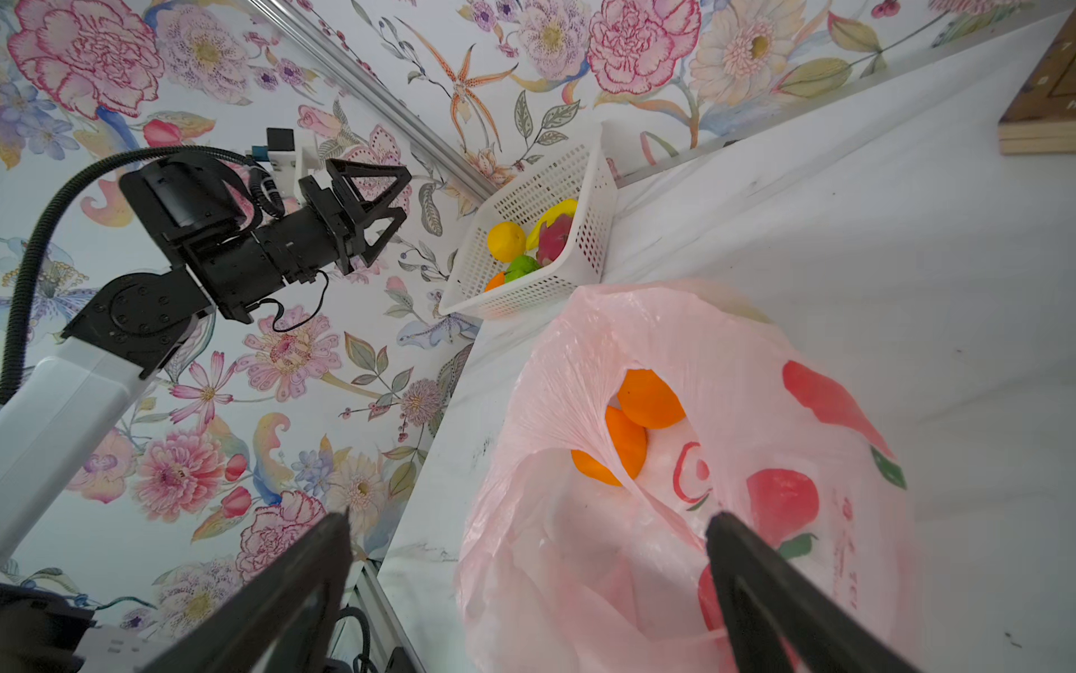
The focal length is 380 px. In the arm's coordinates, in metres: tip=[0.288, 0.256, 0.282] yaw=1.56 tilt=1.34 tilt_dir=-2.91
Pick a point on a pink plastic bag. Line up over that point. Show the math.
Pink plastic bag: pixel (622, 536)
Where the gripper would land: (850, 648)
Gap right in the picture ~ -0.144 m
Gap up in the picture ~ 0.086 m
Picture right, in the arm's axes = (cos(yaw), sin(yaw)) = (cos(1.56), sin(1.56)) = (0.011, 1.000)
Picture up, in the arm's axes = (-sin(yaw), cos(yaw)) = (-1.000, 0.011)
Move = gap right * picture right + gap up * picture up = -0.144 * (0.011, 1.000) + 0.086 * (-1.000, 0.011) = (-0.088, -0.143) m
New position = tip + move = (0.288, 0.256) + (-0.088, -0.143) = (0.200, 0.113) m
Length of the move = sqrt((-0.088)**2 + (-0.143)**2) = 0.168 m
Lined up before moving (within 0.02 m)? 0.168 >= 0.02, so no
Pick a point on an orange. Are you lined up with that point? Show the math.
Orange: pixel (644, 405)
Where the gripper would land: (850, 648)
Gap right in the picture ~ -0.068 m
Gap up in the picture ~ 0.168 m
Picture right, in the arm's axes = (cos(yaw), sin(yaw)) = (cos(1.56), sin(1.56)) = (0.011, 1.000)
Picture up, in the arm's axes = (-sin(yaw), cos(yaw)) = (-1.000, 0.011)
Move = gap right * picture right + gap up * picture up = -0.068 * (0.011, 1.000) + 0.168 * (-1.000, 0.011) = (-0.169, -0.066) m
New position = tip + move = (0.288, 0.256) + (-0.169, -0.066) = (0.119, 0.190) m
Length of the move = sqrt((-0.169)**2 + (-0.066)**2) = 0.181 m
Lined up (within 0.02 m)? 0.181 >= 0.02, so no
